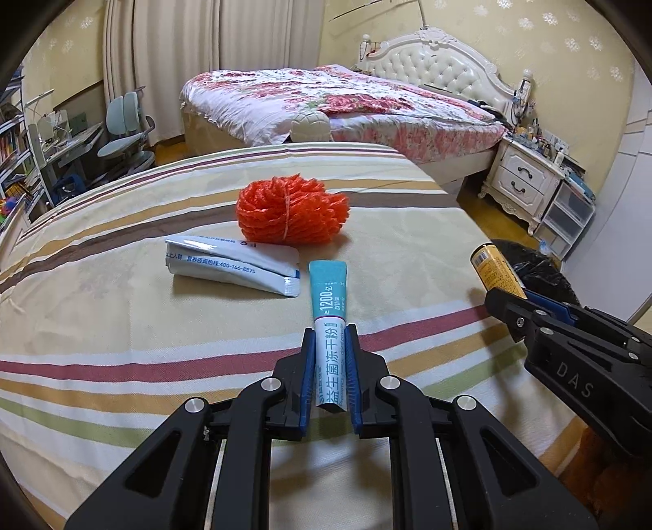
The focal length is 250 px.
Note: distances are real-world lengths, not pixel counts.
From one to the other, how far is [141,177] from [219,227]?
21.7cm

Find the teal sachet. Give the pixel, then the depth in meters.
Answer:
(327,326), 0.117 meters

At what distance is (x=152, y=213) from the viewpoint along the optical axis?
0.210 metres

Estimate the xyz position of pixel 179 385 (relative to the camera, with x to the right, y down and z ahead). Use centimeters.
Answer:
(-8.2, 6.1, 10.9)

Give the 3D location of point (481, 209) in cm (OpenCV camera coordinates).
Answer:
(108.1, -45.6, 149.4)

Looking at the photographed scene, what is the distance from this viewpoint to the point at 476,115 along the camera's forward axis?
1078 millimetres

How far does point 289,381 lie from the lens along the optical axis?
0.081 meters

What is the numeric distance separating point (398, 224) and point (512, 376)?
159 millimetres

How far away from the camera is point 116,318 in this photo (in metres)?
0.128

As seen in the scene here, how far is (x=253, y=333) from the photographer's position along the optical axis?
0.137 meters

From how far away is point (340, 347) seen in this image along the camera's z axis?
11.0 centimetres

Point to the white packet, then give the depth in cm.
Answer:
(232,265), 14.6 cm

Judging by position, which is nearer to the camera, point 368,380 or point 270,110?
point 368,380

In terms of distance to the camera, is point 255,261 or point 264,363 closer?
point 264,363

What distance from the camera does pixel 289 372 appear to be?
86 mm

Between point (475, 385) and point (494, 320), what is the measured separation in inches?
2.29

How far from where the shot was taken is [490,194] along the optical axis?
1.534 metres

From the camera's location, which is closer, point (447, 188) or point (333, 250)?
point (333, 250)

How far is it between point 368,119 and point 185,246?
656 millimetres
